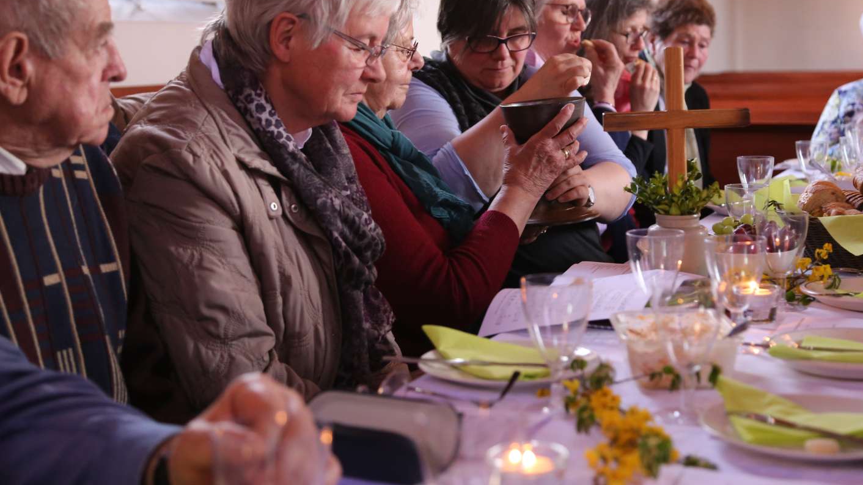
<question>quick q: the green paper napkin seen at (x=804, y=417) farther from cam than the patterned scarf seen at (x=333, y=215)?</question>
<answer>Nope.</answer>
<question>Given 3 m, is the silver knife seen at (x=836, y=435) nearer the camera than that?</question>
<answer>Yep.</answer>
<question>Hey, which is nearer the camera, the spot at (x=324, y=140) or the white dinner plate seen at (x=810, y=404)?</question>
<answer>white dinner plate seen at (x=810, y=404)</answer>
<question>Please tell me the depth of the spot at (x=24, y=206) as seen from the camera. (in m) Leave out the unit.</question>
<answer>1.75</answer>
<question>is the camera less than 3 m away from the spot at (x=74, y=328)</question>
<answer>Yep.</answer>
<question>How far is the spot at (x=54, y=78) from where the picture was taken, in m? Leave out the unit.</question>
<answer>1.71</answer>
